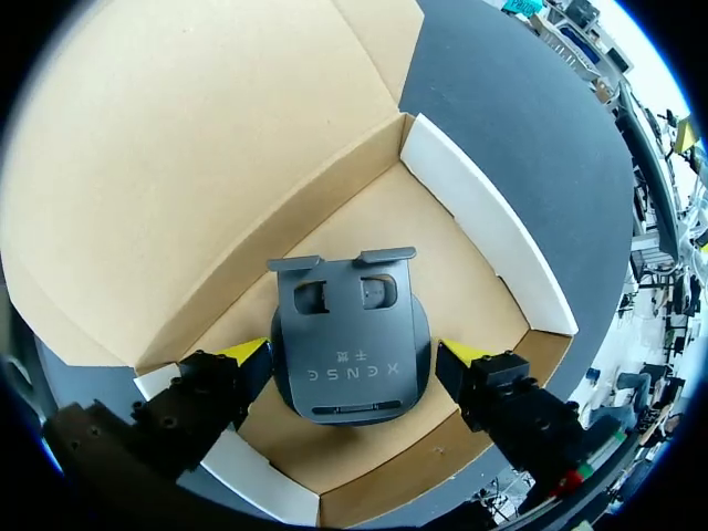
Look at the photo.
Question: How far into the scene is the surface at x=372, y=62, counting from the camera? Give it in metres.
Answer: Around 0.068 m.

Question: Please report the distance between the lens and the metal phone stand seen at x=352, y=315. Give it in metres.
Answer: Depth: 0.093 m.

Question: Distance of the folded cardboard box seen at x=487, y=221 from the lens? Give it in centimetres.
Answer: Its depth is about 9.4 cm.

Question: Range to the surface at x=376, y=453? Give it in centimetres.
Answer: 10.3 cm from the camera.

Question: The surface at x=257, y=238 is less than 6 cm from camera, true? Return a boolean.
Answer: False

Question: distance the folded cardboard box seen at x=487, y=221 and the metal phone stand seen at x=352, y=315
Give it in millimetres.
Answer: I get 74 mm.

